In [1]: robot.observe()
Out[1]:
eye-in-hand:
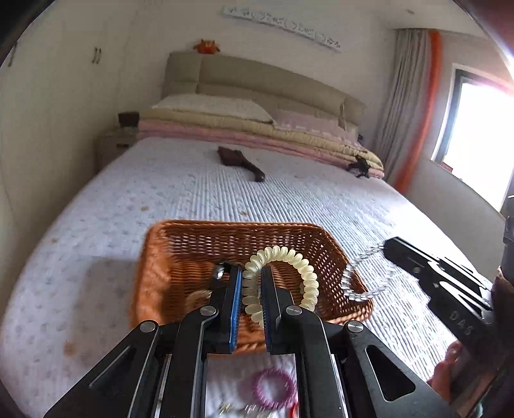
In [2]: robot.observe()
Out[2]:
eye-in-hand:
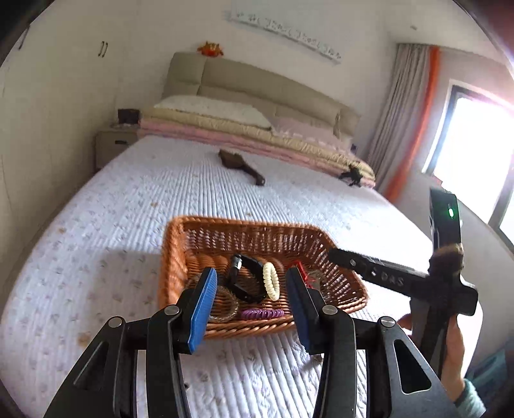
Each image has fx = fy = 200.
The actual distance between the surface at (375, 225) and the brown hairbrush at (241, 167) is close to 60.5 cm.
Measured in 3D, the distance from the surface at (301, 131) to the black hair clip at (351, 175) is 46.8 cm.
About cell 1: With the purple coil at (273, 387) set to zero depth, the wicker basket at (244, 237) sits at 14.1 cm.
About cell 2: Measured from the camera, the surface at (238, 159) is 80.9 cm away.
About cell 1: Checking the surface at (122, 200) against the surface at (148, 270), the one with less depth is the surface at (148, 270).
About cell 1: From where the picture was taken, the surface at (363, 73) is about 143.1 cm away.
